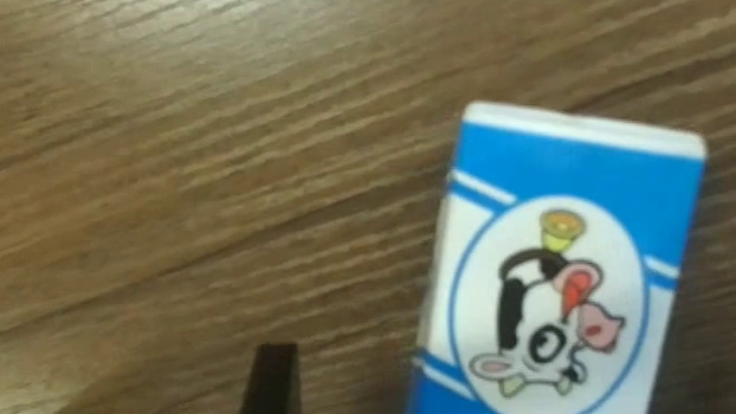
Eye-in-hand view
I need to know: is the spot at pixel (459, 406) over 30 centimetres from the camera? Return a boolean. False
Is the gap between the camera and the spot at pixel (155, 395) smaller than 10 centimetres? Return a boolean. False
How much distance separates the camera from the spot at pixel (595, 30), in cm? Roughly 18.1 centimetres
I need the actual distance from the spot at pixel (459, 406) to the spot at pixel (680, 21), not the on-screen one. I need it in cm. Roughly 9.0 centimetres
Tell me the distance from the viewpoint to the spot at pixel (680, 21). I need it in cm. Roughly 17.8 centimetres
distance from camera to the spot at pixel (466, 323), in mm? Roughly 158 millimetres
